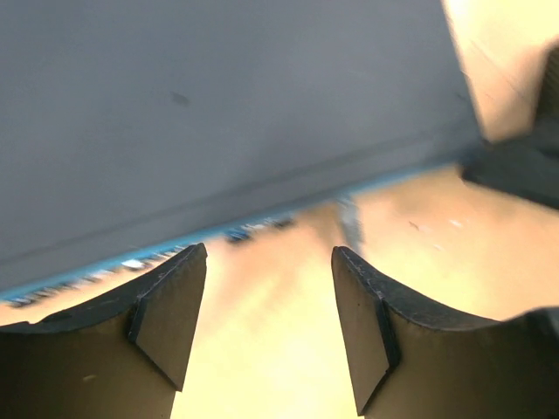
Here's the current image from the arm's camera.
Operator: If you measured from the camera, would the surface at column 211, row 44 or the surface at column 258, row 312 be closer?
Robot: The surface at column 211, row 44
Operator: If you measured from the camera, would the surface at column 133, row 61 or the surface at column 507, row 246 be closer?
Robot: The surface at column 133, row 61
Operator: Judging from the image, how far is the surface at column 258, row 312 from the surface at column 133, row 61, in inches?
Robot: 6.8 inches
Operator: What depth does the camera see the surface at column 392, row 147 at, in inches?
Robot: 7.4 inches
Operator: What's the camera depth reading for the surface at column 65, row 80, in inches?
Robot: 7.3 inches
